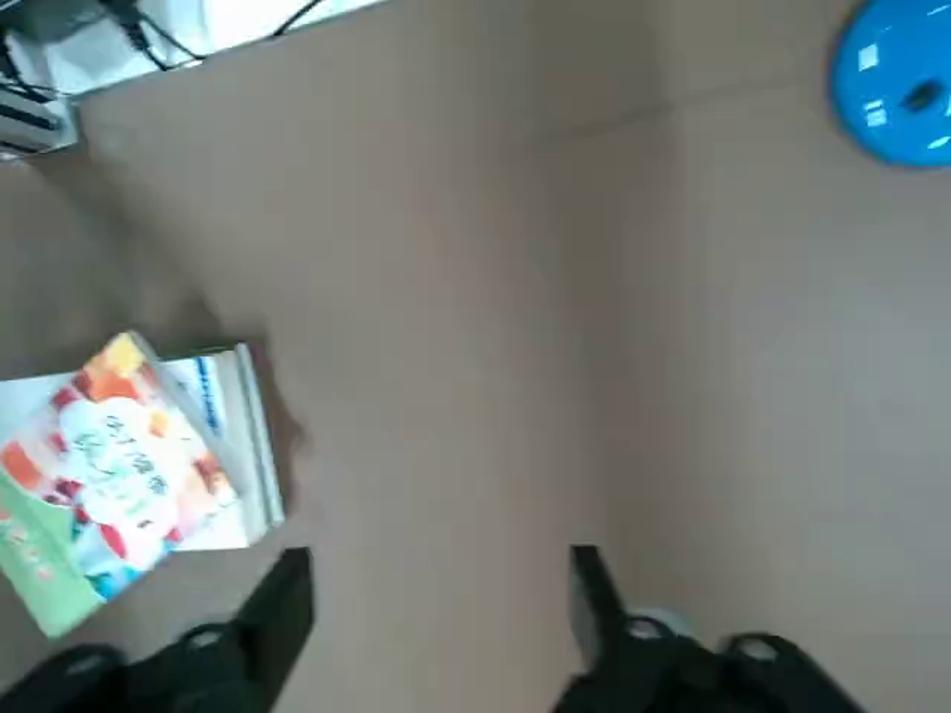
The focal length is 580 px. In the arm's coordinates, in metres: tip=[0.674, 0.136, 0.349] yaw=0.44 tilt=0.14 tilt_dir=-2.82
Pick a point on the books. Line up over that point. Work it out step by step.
Books: at (127, 470)
Going straight down, the gripper lands at: (525, 383)
Error right in the picture ≈ -0.334 m
Error up in the picture ≈ -0.069 m
Picture right, in the arm's axes = (cos(yaw), sin(yaw)) = (cos(0.44), sin(0.44)) = (0.905, 0.426)
Picture up, in the arm's axes = (-sin(yaw), cos(yaw)) = (-0.426, 0.905)
Move = error right · picture right + error up · picture up = -0.334 · (0.905, 0.426) + (-0.069) · (-0.426, 0.905) = (-0.273, -0.205) m
Goal = tip + move = (0.674, 0.136) + (-0.273, -0.205) = (0.401, -0.069) m
Length of the move = √((-0.273)² + (-0.205)²) = 0.341 m
Lined up before moving (within 0.02 m)? 0.341 ≥ 0.02, so no
